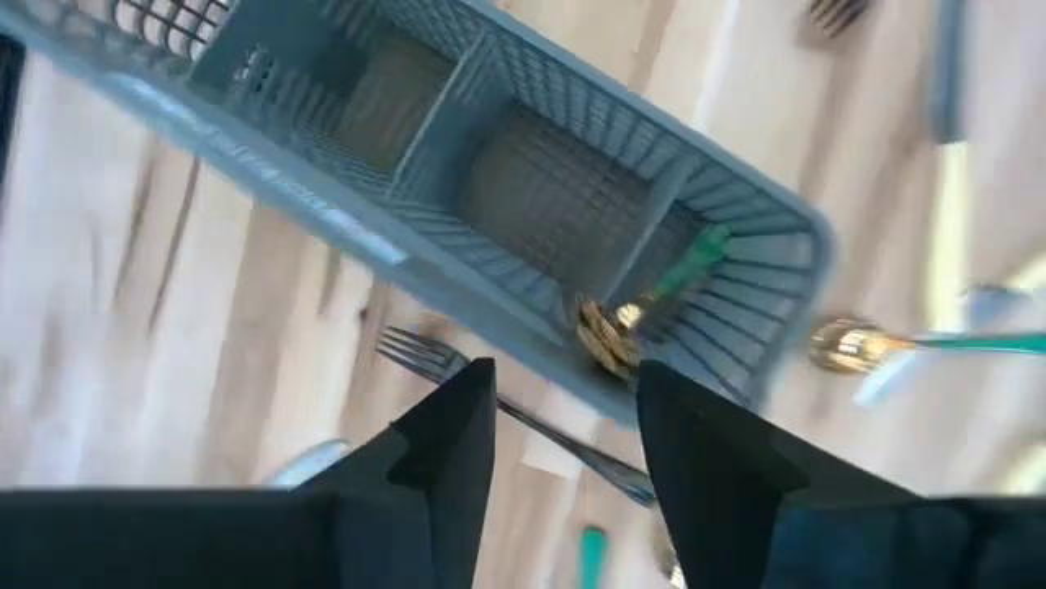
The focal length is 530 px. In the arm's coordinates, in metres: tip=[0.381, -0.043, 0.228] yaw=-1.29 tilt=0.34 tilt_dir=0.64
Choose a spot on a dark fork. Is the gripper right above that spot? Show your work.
Dark fork: pixel (419, 352)
Going straight down, the gripper lands at: (584, 307)
Gap right in the image ≈ -0.109 m
Gap up in the image ≈ -0.031 m
Image right, in the arm's axes = (cos(yaw), sin(yaw)) = (cos(-1.29), sin(-1.29)) = (0.277, -0.961)
Image up, in the arm's axes = (-sin(yaw), cos(yaw)) = (0.961, 0.277)
Move = gap right · image right + gap up · image up = -0.109 · (0.277, -0.961) + (-0.031) · (0.961, 0.277) = (-0.060, 0.096) m
Goal = tip + move = (0.381, -0.043) + (-0.060, 0.096) = (0.321, 0.053) m
Length of the move = √((-0.060)² + 0.096²) = 0.113 m
Lined up (within 0.02 m)? 0.113 ≥ 0.02, so no
